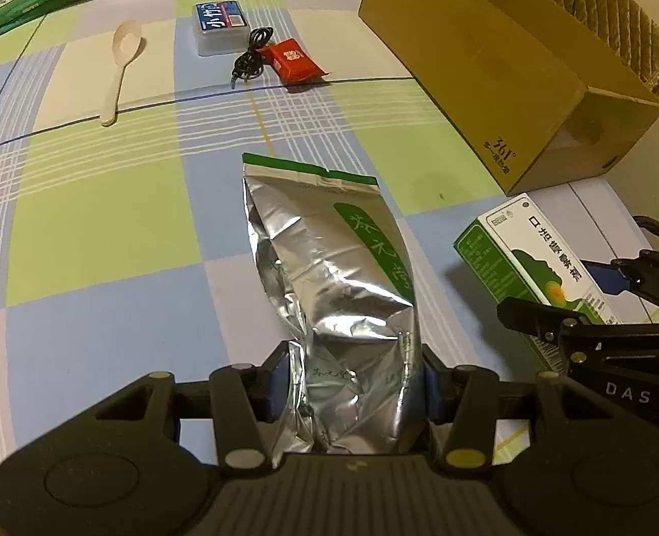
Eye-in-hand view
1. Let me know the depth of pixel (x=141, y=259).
222 mm
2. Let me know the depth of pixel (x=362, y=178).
177 mm
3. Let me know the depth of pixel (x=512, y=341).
240 mm
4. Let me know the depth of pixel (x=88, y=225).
225 mm
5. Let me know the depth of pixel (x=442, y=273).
258 mm
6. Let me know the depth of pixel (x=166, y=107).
290 mm
